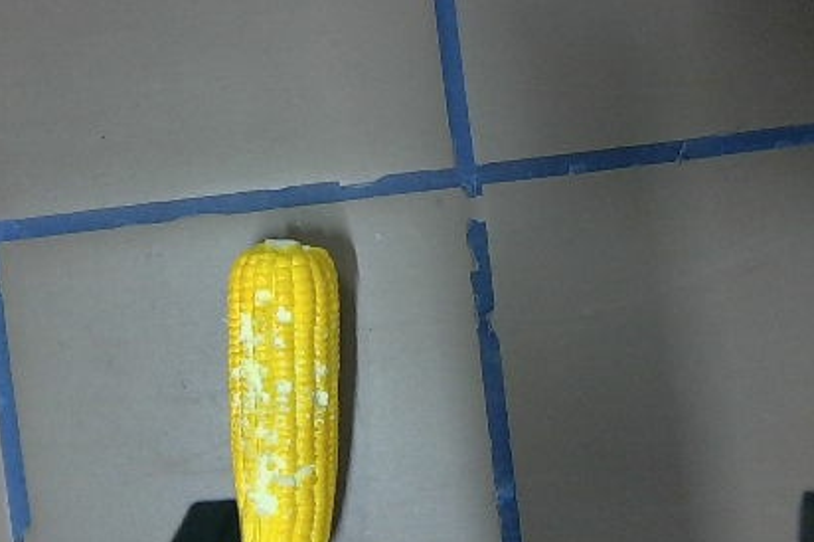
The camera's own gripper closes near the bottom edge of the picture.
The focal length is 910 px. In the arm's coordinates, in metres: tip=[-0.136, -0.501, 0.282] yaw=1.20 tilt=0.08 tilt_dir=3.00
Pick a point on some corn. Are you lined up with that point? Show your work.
Corn: pixel (285, 436)
Where the gripper would land: (479, 289)
Offset right in the image ≈ -0.086 m
Offset up in the image ≈ -0.057 m
Image right, in the arm's axes = (cos(yaw), sin(yaw)) = (cos(1.20), sin(1.20)) = (0.362, 0.932)
Image up, in the arm's axes = (-sin(yaw), cos(yaw)) = (-0.932, 0.362)
Move = offset right × image right + offset up × image up = -0.086 × (0.362, 0.932) + (-0.057) × (-0.932, 0.362) = (0.022, -0.101) m
Target = tip + move = (-0.136, -0.501) + (0.022, -0.101) = (-0.114, -0.602) m
Distance to move = √(0.022² + (-0.101)²) = 0.103 m
Lined up (within 0.02 m)? 0.103 ≥ 0.02, so no
